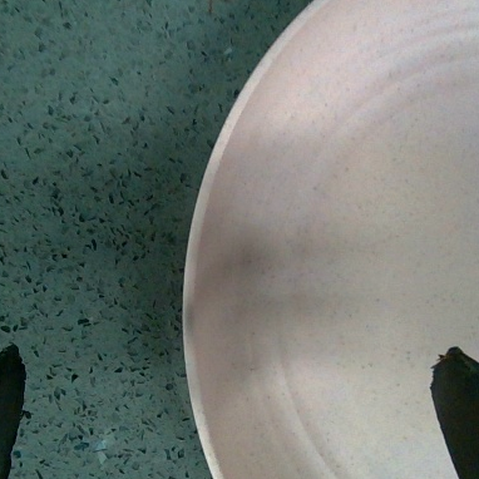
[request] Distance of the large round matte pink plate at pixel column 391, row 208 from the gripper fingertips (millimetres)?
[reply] 87 millimetres, roughly.
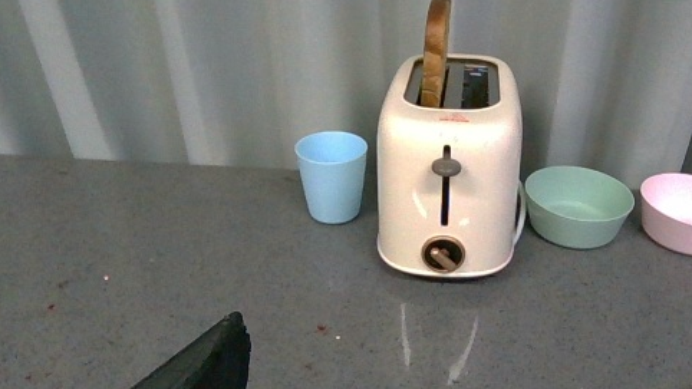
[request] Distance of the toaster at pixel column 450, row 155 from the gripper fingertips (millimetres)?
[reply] 379 millimetres, roughly.
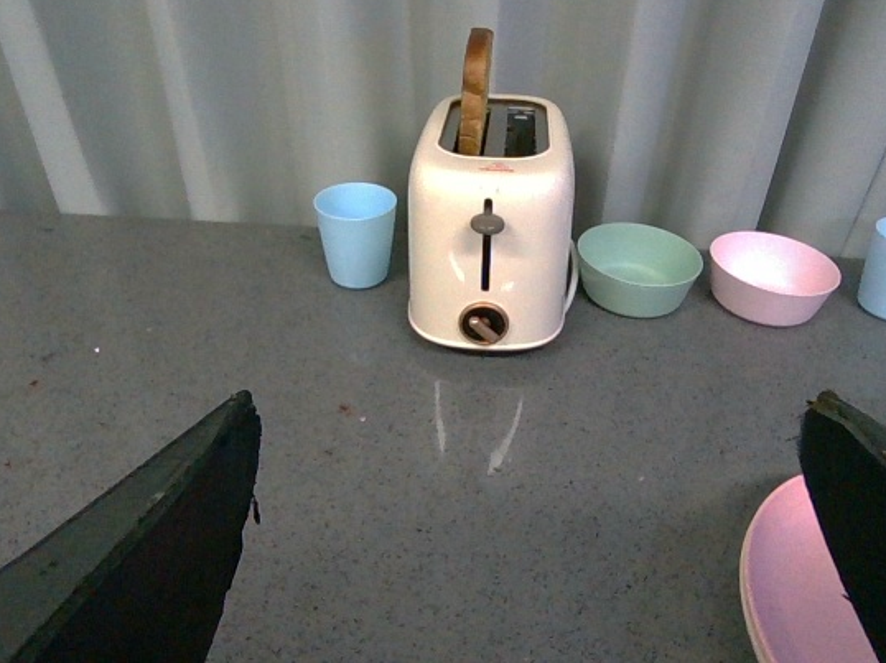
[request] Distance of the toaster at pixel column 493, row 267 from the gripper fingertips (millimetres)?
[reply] 397 millimetres, roughly.
